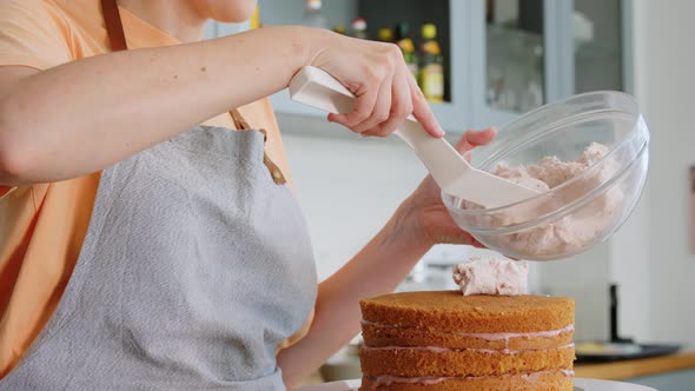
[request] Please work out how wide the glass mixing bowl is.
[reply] 19 centimetres.
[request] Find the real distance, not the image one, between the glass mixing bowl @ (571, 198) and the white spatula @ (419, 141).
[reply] 17 centimetres.
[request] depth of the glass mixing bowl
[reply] 116 centimetres.
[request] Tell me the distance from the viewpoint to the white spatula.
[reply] 126 centimetres.
